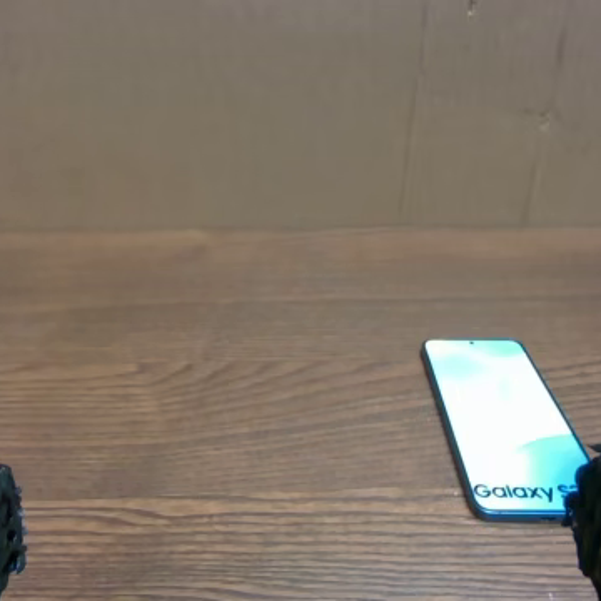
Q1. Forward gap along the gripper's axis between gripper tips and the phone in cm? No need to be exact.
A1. 17 centimeters in the pointing direction.

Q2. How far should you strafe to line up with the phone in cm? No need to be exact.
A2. Around 14 centimeters right.

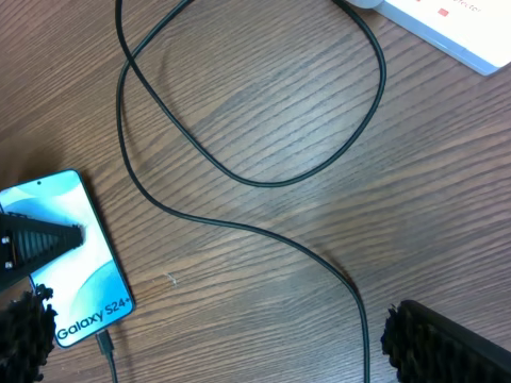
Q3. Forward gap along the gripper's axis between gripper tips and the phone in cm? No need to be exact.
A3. 19 centimeters in the pointing direction.

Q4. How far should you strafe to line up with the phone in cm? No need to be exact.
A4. Around 14 centimeters left.

